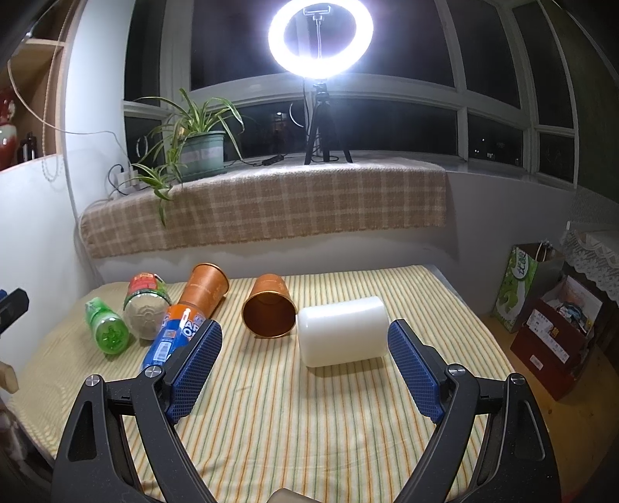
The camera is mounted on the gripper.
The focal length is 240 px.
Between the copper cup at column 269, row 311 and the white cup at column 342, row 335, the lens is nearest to the white cup.
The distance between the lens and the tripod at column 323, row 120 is 47.0 cm.
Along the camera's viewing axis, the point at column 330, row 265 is 49.5 cm out.
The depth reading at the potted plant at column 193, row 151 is 48.9 cm.
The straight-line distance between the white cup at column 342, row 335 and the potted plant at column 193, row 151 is 52.3 cm.
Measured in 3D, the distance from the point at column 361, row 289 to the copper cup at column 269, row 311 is 16.1 cm.
